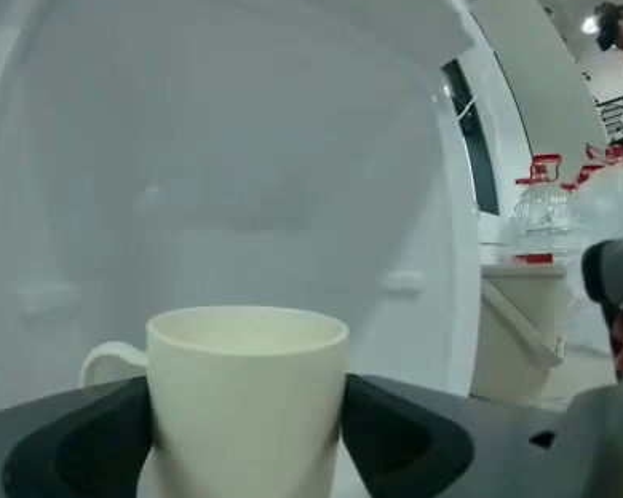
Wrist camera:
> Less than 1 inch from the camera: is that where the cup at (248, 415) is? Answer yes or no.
No
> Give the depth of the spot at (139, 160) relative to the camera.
About 7.4 inches
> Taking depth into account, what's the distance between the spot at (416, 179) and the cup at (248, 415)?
About 7.0 inches
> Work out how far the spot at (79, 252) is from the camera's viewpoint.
About 6.2 inches
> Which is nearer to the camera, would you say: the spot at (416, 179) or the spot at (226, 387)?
The spot at (226, 387)
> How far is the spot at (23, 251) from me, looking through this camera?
About 4.7 inches
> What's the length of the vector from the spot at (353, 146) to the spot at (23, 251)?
About 12.3 inches
